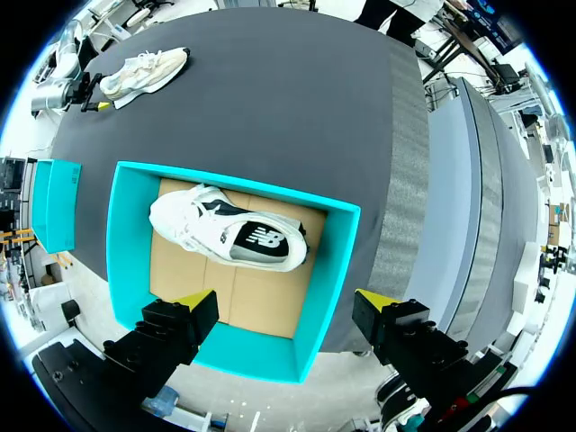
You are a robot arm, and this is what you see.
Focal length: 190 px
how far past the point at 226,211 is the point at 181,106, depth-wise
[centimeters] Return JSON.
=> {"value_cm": 6.7}
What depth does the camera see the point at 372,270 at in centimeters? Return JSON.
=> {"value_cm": 36.7}
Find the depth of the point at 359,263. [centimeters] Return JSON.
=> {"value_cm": 36.5}
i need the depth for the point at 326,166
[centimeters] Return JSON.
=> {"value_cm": 35.3}
